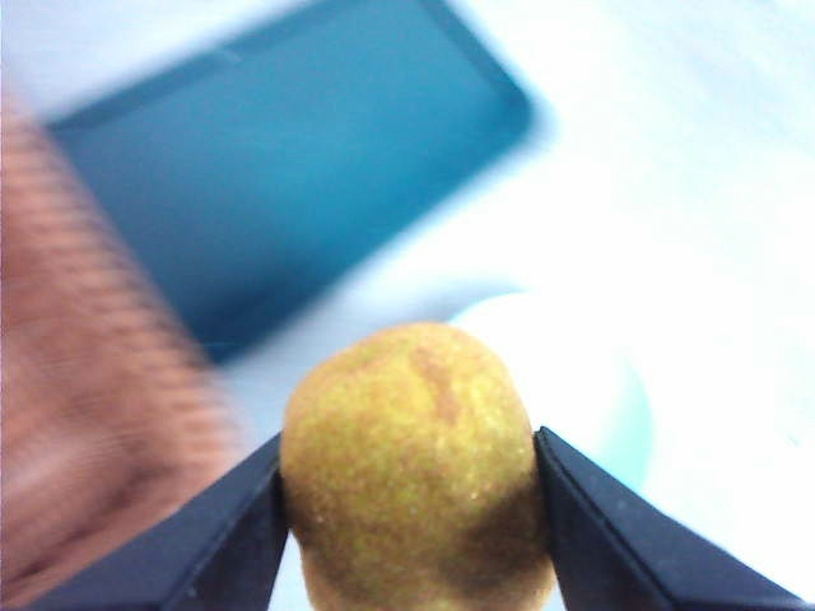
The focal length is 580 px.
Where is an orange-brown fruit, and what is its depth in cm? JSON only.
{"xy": [411, 489], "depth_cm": 9.0}
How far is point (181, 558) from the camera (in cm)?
7.7
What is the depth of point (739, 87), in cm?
42.7
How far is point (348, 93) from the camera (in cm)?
34.8
